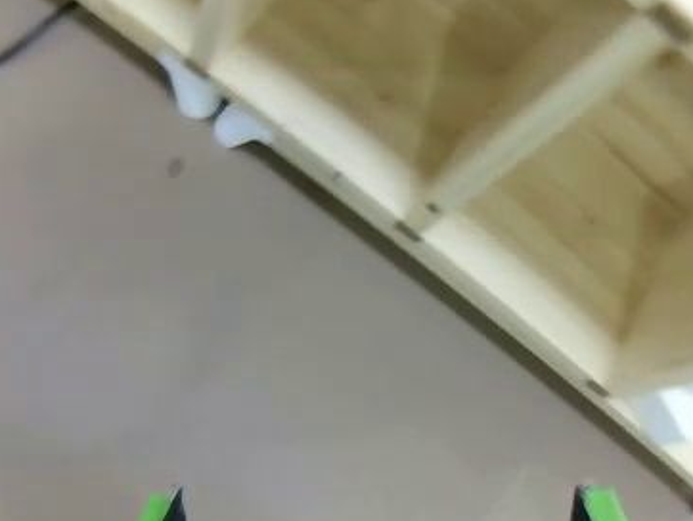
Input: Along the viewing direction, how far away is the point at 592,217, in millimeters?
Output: About 539 mm from the camera.
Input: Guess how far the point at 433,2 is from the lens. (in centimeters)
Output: I'd say 53.9 cm.
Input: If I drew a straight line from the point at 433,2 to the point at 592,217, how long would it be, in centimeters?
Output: Close to 21.7 cm.
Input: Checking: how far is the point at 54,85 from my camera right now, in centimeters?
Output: The camera is 49.8 cm from the point at 54,85.
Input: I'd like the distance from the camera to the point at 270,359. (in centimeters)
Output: The camera is 49.2 cm from the point at 270,359.
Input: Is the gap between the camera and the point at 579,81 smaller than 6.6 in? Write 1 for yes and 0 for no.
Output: 0
